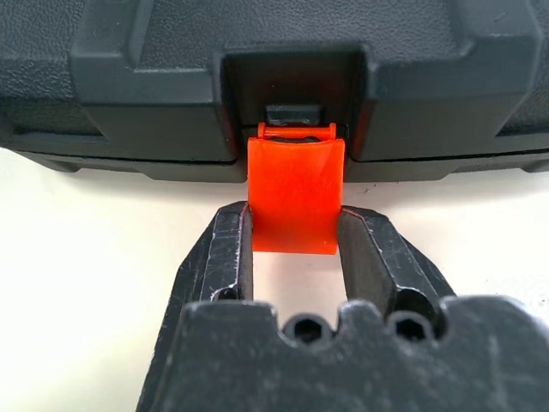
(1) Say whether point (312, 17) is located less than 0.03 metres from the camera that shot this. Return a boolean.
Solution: false
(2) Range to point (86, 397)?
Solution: approx. 11.5 centimetres
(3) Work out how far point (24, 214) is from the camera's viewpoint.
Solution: approx. 14.2 centimetres
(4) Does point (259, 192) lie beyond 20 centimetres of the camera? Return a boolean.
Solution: false
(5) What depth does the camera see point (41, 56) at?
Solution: approx. 8.4 centimetres
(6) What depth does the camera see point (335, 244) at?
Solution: approx. 10.4 centimetres
